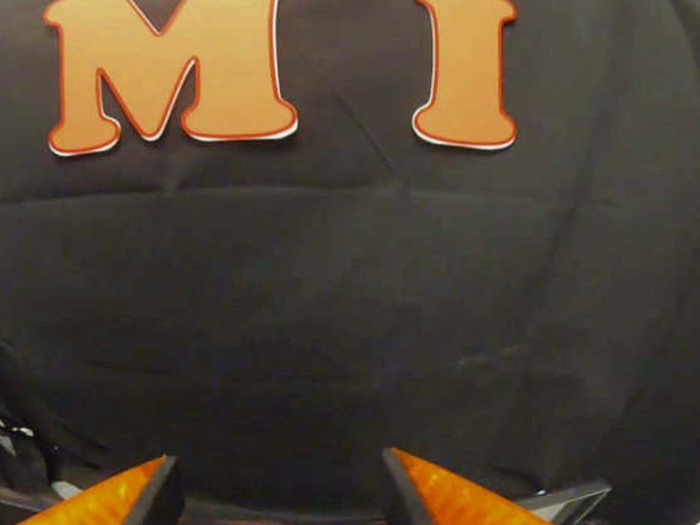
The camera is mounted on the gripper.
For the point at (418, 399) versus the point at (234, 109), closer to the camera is the point at (234, 109).
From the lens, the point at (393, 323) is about 66.8 centimetres away.
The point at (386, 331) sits 67.4 centimetres from the camera.
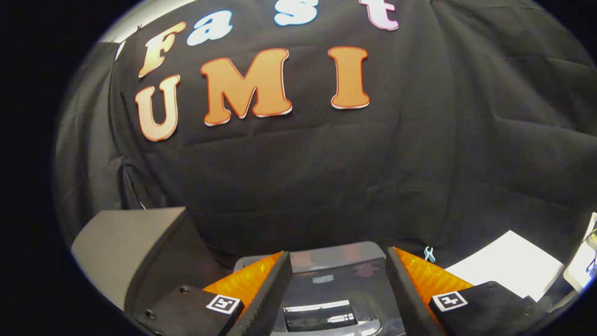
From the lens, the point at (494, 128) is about 54.9 centimetres away.
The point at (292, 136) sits 80.9 centimetres from the camera.
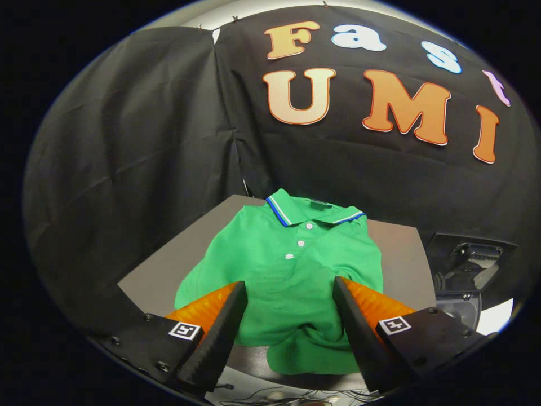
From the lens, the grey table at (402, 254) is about 22.0 centimetres away.
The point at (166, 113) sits 65.6 centimetres from the camera.
